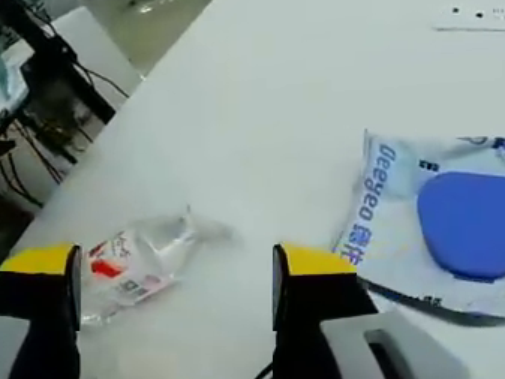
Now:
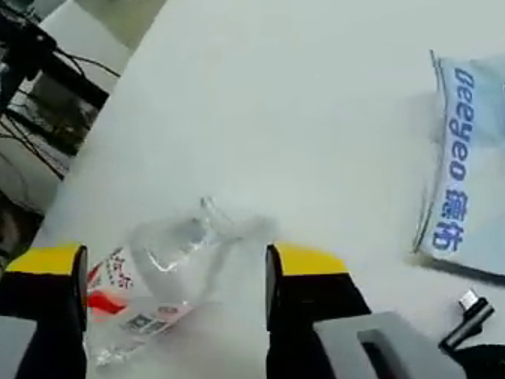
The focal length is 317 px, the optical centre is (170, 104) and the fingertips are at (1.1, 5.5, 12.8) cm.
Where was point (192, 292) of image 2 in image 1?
[173, 271]
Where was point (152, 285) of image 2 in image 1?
[146, 260]
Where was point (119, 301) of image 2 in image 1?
[118, 268]
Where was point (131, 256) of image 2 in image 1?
[132, 237]
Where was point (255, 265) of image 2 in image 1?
[218, 258]
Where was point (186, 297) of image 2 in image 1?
[171, 272]
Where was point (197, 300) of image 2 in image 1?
[173, 278]
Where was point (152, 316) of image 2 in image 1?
[139, 283]
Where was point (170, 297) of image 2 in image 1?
[156, 270]
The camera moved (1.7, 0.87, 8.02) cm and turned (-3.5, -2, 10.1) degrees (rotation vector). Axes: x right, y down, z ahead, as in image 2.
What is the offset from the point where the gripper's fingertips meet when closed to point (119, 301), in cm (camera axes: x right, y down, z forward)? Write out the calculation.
Same point in image 1: (118, 268)
Lens distortion: too large to triangulate
Estimated depth ≈ 14.8 cm
Right of the camera ≈ -2.8 cm
Down from the camera ≈ 10.9 cm
From the fingertips = (right, down, depth) - fingertips = (-2.8, 10.9, 14.8) - (1.1, 5.5, 12.8) = (-3.9, 5.4, 2.0) cm
Between the fingers? no
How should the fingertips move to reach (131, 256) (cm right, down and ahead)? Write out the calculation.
Same point in image 1: (132, 237)
Lens distortion: noticeable, but triangulation still works here
Corrected for the turn = (132, 237) rotated by (3.5, 2, -10.1) degrees = (165, 218)
Parallax in y = 218 - 256 = -38 px
Pixels from centre = 218 - 104 = 114 px
Depth = (focal length × move down - pixels from centre × move ahead) / parallax = (317 × 0.87 - 114 × 8.02) / (-38) = (275.79 - 914.28) / (-38) = -638.49 / (-38) = 16.8 cm
Right of the camera ≈ -2.3 cm
Down from the camera ≈ 8.9 cm
From the fingertips = (right, down, depth) - fingertips = (-2.3, 8.9, 16.8) - (1.1, 5.5, 12.8) = (-3.4, 3.4, 4.0) cm
Between the fingers? no
